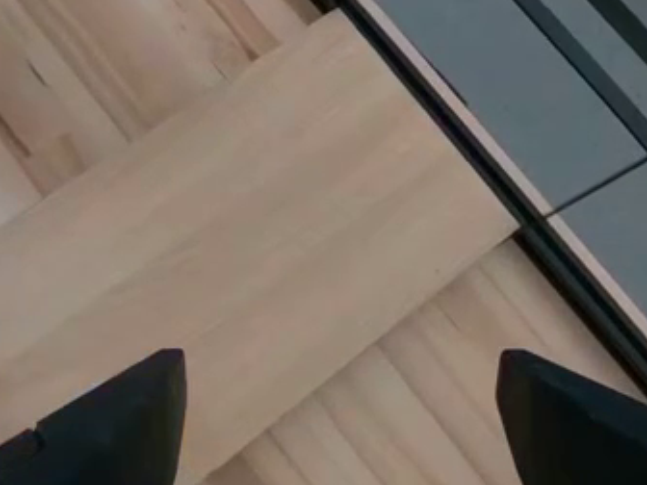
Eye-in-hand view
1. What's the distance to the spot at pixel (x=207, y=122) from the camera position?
That's 412 mm.
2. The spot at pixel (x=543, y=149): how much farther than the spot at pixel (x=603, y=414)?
That's about 1369 mm.
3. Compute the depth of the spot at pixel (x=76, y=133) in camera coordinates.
I'd estimate 442 mm.
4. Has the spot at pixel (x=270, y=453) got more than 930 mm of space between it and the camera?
No.
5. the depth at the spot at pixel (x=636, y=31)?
1577 mm.
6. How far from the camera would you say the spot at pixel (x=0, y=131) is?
435 mm or so.
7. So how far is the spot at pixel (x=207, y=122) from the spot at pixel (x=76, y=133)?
It comes to 105 mm.
